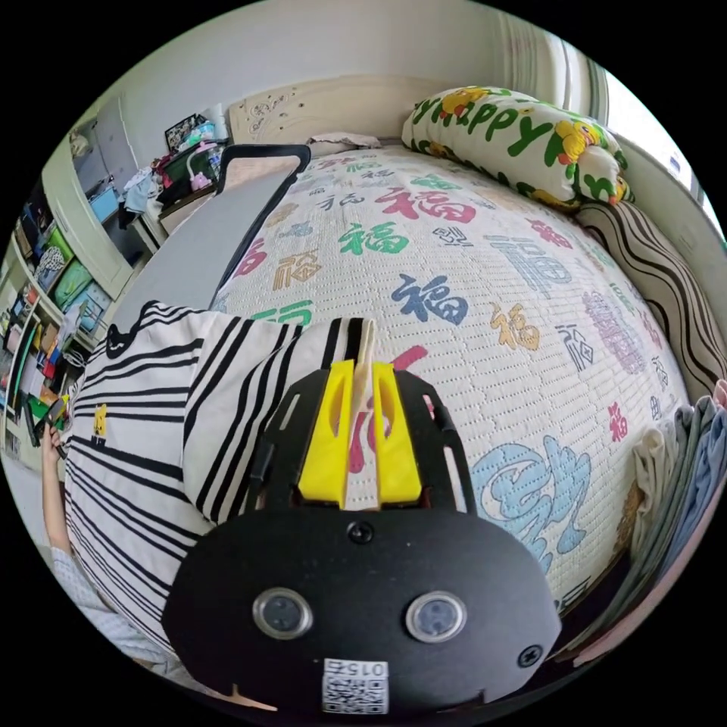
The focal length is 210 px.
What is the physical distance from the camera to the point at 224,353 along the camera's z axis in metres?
0.22

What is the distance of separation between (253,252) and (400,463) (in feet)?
1.42

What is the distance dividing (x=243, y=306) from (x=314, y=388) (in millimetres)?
245

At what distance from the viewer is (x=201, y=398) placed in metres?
0.20

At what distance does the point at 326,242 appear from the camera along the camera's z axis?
1.032 ft

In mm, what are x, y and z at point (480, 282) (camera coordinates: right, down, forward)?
(157, -116, 250)

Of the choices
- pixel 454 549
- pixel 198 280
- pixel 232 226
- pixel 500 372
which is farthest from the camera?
pixel 232 226

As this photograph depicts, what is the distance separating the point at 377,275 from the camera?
261 mm

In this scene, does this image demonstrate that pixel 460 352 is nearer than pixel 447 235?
Yes

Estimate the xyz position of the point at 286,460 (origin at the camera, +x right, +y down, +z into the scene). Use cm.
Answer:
(-2.7, 3.2, 6.6)

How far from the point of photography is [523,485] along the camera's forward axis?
142 millimetres

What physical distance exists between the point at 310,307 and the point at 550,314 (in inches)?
12.79

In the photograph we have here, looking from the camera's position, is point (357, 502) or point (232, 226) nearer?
point (357, 502)

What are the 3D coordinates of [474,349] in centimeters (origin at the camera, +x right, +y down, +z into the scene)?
(11.4, -1.9, 20.5)

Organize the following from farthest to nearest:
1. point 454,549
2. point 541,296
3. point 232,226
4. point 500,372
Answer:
1. point 232,226
2. point 541,296
3. point 500,372
4. point 454,549

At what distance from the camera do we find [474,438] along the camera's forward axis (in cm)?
16.7

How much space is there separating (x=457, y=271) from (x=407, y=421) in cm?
26.1

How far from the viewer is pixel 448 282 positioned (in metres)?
0.25

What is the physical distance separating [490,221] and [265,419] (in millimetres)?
533

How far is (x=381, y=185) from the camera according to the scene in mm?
456

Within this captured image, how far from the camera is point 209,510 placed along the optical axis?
143 millimetres

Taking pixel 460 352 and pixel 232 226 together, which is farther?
pixel 232 226

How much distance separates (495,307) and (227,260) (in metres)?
0.45
